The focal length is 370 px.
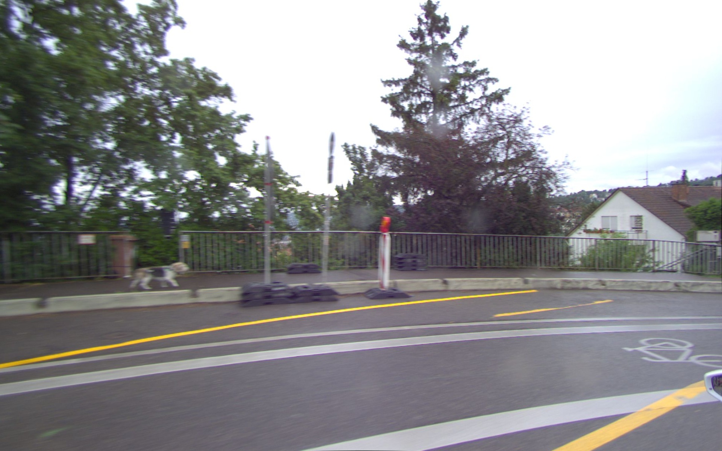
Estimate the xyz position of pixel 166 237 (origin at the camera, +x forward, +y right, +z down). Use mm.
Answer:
(9896, -5279, 240)

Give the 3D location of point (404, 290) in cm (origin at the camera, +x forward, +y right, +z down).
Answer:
(746, 83, 121)

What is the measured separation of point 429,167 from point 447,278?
449 cm

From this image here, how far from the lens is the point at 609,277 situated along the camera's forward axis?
8656mm

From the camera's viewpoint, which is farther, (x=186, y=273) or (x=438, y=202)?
(x=438, y=202)

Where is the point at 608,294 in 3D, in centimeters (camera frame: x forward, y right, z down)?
(779, 517, 133)

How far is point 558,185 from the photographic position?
12804 millimetres

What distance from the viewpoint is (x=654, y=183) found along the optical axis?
35321 mm

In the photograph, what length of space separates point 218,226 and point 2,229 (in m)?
4.31

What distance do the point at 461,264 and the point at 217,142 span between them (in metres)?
7.59

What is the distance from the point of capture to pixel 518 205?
1114 centimetres

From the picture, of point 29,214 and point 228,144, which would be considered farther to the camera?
point 228,144

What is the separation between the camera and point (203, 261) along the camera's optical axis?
1005 cm

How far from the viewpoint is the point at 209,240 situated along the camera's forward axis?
10.0m

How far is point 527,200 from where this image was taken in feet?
37.1

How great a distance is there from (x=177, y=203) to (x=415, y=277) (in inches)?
281

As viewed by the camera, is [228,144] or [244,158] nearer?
[228,144]

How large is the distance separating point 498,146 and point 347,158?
650cm

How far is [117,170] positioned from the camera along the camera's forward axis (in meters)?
9.88

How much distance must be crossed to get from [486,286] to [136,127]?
10.5m

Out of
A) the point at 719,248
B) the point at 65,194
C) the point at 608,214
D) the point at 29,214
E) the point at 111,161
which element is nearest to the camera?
the point at 29,214

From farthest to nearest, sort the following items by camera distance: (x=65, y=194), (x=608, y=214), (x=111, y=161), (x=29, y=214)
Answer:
1. (x=608, y=214)
2. (x=65, y=194)
3. (x=111, y=161)
4. (x=29, y=214)

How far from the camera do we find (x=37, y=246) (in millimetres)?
7494
